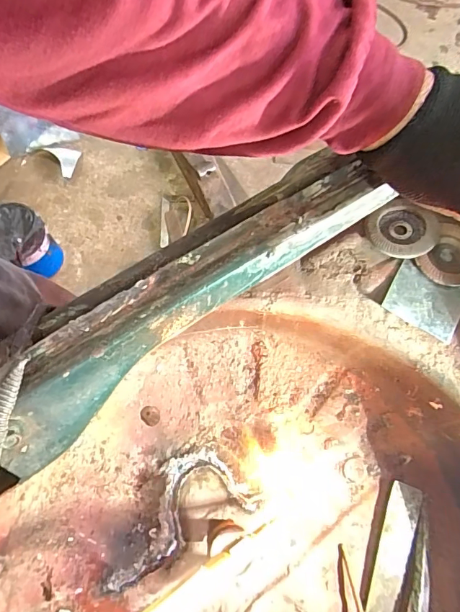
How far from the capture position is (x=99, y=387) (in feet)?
0.860

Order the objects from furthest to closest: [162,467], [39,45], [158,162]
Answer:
[158,162]
[162,467]
[39,45]

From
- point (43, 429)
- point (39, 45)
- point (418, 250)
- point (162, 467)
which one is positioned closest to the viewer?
point (39, 45)

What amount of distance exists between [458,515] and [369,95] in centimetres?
56.1

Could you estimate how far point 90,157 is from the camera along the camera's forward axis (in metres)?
1.676

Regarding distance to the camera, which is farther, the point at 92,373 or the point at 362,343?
the point at 362,343

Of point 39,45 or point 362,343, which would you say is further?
point 362,343

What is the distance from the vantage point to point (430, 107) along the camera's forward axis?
0.235m

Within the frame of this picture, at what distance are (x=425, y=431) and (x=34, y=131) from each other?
185.5cm

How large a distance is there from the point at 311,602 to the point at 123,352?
0.449 meters

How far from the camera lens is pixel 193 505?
548 millimetres

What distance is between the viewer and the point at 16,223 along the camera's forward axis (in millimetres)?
1275

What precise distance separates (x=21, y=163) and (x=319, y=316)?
1.567 m

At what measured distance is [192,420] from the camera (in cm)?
60.7

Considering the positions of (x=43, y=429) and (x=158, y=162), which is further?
(x=158, y=162)

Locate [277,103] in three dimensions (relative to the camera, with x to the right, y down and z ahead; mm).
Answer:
(26, -109, 231)

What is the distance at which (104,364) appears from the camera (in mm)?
254

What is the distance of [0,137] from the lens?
5.453 ft

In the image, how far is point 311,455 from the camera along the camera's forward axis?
597 mm

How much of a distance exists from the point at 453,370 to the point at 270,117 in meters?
0.390

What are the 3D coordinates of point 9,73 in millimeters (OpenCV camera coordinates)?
(-107, -113, 210)

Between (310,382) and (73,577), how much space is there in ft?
1.294

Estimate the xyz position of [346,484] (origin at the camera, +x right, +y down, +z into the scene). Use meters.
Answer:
(0.159, 0.244, 0.590)
